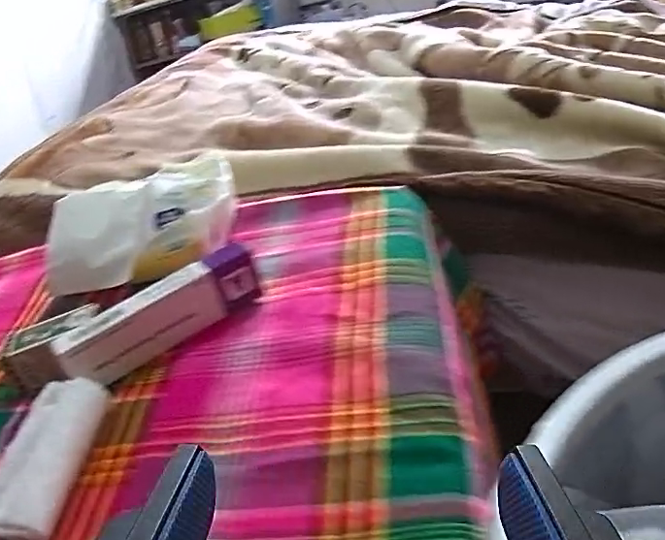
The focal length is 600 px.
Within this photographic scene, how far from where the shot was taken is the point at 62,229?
1.383ft

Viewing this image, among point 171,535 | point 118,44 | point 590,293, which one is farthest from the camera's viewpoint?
point 118,44

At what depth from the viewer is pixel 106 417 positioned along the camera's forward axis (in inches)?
12.12

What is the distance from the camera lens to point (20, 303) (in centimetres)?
45.0

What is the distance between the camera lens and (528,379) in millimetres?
526

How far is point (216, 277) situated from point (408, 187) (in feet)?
0.736

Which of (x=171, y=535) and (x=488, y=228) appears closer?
(x=171, y=535)

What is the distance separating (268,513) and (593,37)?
0.944 metres

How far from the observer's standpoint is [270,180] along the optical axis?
67.2 centimetres

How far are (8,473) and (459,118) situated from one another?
2.184 feet

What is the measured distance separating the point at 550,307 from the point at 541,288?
0.019m

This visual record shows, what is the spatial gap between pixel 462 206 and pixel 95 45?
2.152 m

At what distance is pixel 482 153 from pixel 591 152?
0.127 m

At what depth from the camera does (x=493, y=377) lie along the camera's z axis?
0.537 metres

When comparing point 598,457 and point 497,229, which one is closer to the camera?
point 598,457

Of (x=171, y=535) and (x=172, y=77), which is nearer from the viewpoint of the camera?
(x=171, y=535)

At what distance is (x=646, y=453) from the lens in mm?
252

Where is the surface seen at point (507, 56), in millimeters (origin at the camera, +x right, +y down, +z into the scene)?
(255, -319, 821)

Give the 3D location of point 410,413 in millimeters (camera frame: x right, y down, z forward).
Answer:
(36, 66, 267)

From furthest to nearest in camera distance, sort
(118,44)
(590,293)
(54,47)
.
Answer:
(118,44) → (54,47) → (590,293)

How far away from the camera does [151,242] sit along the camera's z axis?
392 mm

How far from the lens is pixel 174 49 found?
7.794 ft

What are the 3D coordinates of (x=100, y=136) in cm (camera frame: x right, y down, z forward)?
(-38.1, -22.4, 91.9)
